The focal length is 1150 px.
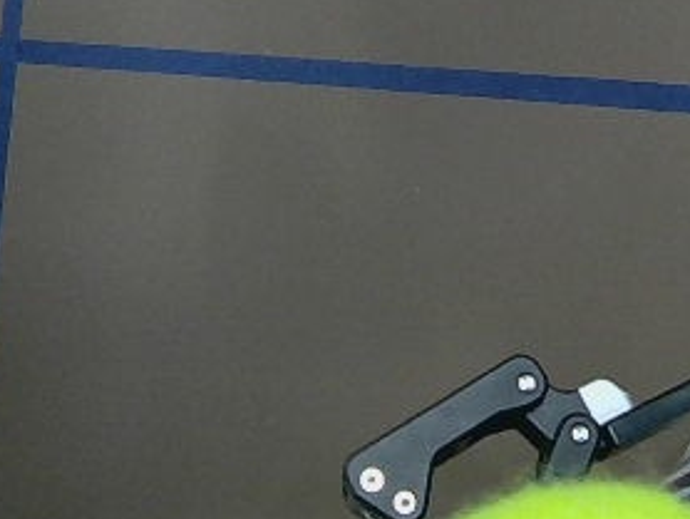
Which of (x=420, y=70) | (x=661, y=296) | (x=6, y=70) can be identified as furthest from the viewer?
(x=6, y=70)

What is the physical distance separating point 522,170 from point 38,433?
23.5 centimetres

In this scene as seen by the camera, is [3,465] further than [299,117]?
Yes

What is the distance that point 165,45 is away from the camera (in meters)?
0.47

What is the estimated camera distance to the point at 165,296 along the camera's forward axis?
1.564ft

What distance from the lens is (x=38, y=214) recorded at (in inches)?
19.74

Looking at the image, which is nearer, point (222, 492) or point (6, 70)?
point (222, 492)

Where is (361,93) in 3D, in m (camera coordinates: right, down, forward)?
(0.006, -0.064, 0.438)

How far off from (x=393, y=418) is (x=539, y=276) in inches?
3.09

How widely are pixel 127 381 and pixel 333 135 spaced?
134mm

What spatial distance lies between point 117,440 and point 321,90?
0.545 feet

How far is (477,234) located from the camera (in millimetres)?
420

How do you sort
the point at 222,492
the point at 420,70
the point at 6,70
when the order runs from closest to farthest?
the point at 420,70
the point at 222,492
the point at 6,70

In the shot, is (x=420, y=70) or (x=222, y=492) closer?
(x=420, y=70)

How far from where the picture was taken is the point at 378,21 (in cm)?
43.4

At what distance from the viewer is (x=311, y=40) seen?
44.6 centimetres

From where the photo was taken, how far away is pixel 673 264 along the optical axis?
1.280 ft

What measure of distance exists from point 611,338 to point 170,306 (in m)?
0.18

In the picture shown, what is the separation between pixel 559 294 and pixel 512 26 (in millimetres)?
100

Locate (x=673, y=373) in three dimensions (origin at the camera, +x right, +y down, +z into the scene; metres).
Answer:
(0.114, 0.040, 0.391)

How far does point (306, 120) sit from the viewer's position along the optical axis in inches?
17.64

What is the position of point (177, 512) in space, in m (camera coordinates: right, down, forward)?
(-0.065, 0.100, 0.477)

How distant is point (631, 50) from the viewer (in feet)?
1.29
